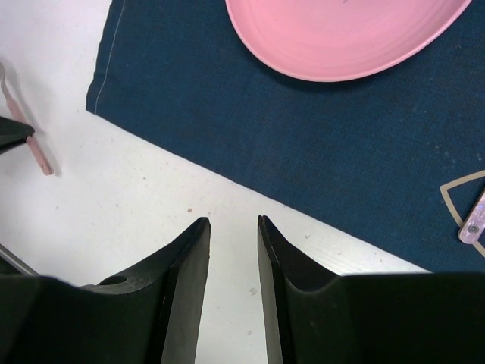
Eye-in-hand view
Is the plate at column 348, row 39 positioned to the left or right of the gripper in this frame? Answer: Right
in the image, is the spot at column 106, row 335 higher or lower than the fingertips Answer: Lower
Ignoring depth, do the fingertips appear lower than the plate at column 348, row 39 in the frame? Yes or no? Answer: Yes
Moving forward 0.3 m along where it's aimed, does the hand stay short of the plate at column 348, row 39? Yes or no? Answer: No
